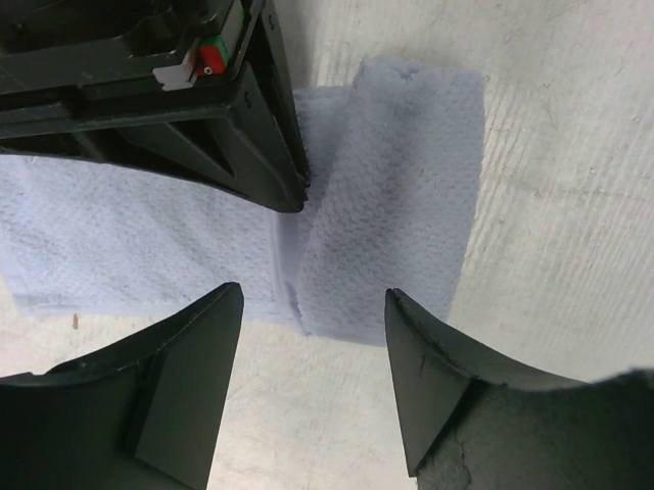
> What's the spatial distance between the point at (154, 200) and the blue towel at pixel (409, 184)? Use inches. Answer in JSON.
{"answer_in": 5.3}
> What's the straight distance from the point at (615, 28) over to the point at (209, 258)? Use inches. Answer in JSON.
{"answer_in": 8.5}
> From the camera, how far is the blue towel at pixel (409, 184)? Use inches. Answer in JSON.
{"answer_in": 6.7}
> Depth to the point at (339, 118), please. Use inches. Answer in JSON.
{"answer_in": 7.2}
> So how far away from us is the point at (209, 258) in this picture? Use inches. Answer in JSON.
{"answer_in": 8.8}
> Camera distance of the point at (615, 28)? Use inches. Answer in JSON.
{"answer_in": 6.5}
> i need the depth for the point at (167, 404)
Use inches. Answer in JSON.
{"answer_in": 3.3}
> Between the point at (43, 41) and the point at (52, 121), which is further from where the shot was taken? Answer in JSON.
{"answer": "point at (52, 121)"}
